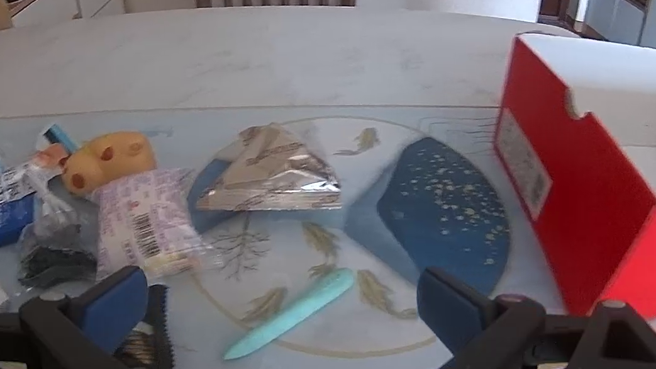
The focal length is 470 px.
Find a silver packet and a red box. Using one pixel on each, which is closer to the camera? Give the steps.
Silver packet: pixel (275, 171), depth ≈ 31.1 cm
Red box: pixel (639, 205), depth ≈ 18.7 cm
Compare the depths: 18.7 < 31.1
Answer: red box
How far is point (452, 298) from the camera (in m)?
0.104
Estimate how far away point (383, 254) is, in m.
0.303
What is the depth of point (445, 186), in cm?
35.5
